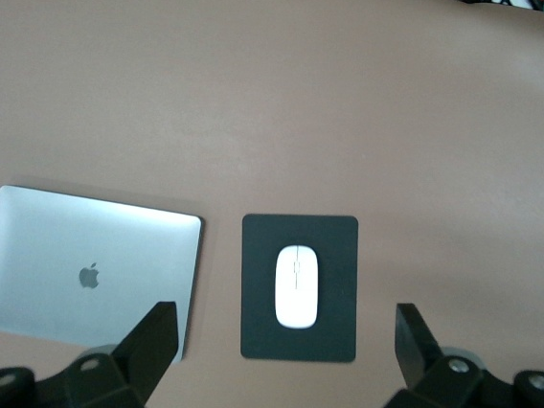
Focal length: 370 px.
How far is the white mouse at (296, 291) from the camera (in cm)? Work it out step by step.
Real size: about 11.3 cm
Edges: (296, 245), (296, 328)
Size in pixels = 328 - 245 = 83 px
Depth = focal length * real size / size in pixels = 370 * 11.3 / 83 = 50.4 cm
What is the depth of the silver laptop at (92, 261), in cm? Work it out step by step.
Real size: about 21.1 cm
Edges: (79, 344), (102, 201)
Size in pixels = sqrt((102 - 79)^2 + (344 - 201)^2) = 145 px
Depth = focal length * real size / size in pixels = 370 * 21.1 / 145 = 53.8 cm
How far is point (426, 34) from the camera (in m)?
0.52
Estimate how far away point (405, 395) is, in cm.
8.6
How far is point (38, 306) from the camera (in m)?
0.54
